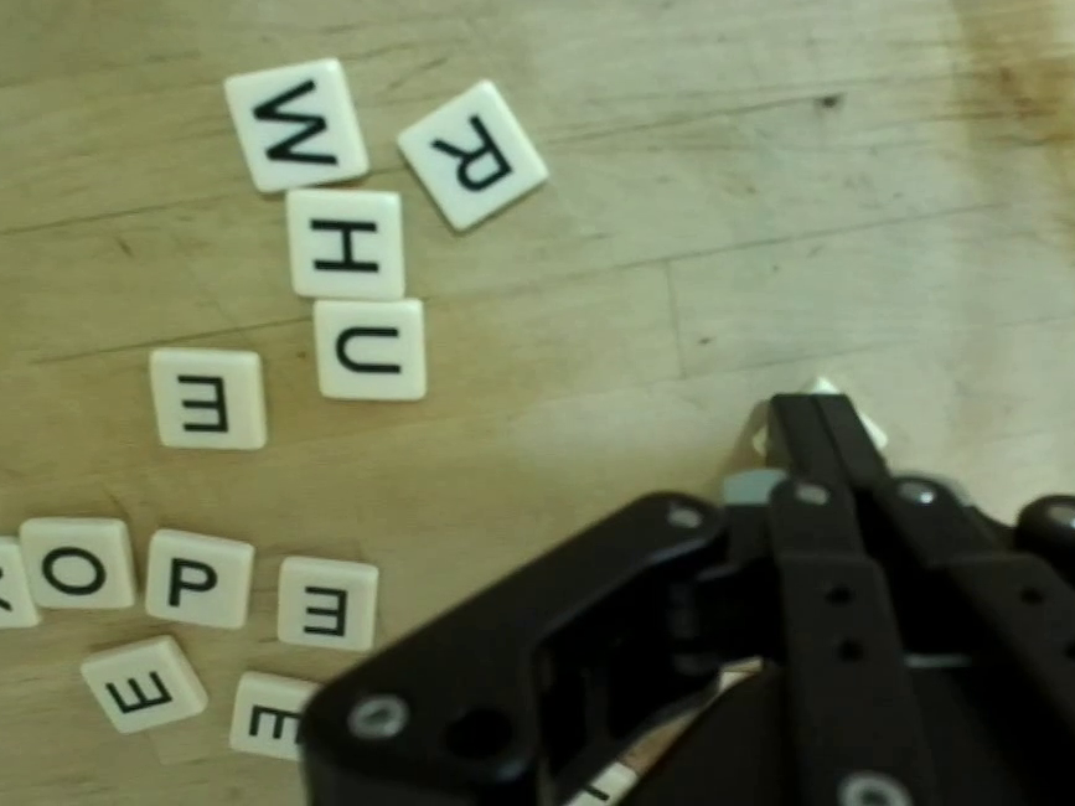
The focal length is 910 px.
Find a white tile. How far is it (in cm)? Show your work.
Location: (466, 146)
Opposite edges: (440, 106), (504, 206)
Size in the image = sqrt((504 - 440)^2 + (206 - 106)^2) = 119 px
Physical size: about 1.9 cm
Depth = focal length * physical size / size in the image = 910 * 1.9 / 119 = 14.5 cm
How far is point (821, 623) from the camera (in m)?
0.092
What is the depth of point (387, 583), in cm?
18.3
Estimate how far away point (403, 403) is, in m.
0.170
